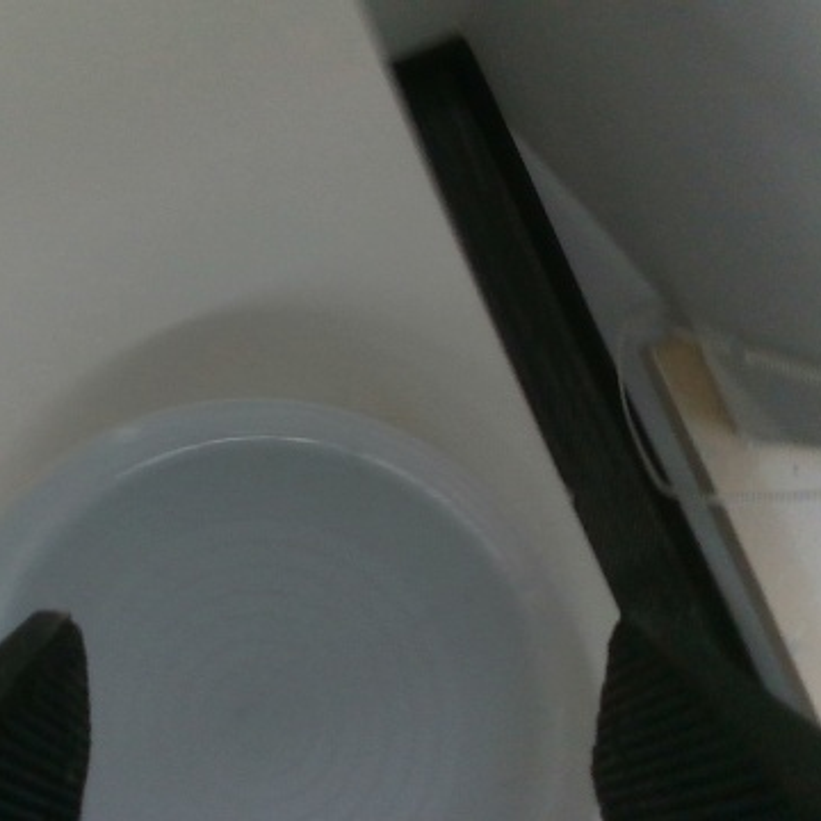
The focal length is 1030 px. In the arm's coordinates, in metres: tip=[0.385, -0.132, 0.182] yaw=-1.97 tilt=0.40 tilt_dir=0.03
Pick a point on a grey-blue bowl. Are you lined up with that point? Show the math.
Grey-blue bowl: at (267, 596)
Where the gripper would land: (419, 528)
Offset right in the image ~ -0.043 m
Offset up in the image ~ -0.020 m
Image right, in the arm's axes = (cos(yaw), sin(yaw)) = (cos(-1.97), sin(-1.97)) = (-0.389, -0.921)
Image up, in the arm's axes = (-sin(yaw), cos(yaw)) = (0.921, -0.389)
Move = offset right * image right + offset up * image up = -0.043 * (-0.389, -0.921) + (-0.020) * (0.921, -0.389) = (-0.002, 0.047) m
Goal = tip + move = (0.385, -0.132) + (-0.002, 0.047) = (0.383, -0.085) m
Length of the move = sqrt((-0.002)**2 + 0.047**2) = 0.047 m
Lined up (within 0.02 m)? 0.047 >= 0.02, so no
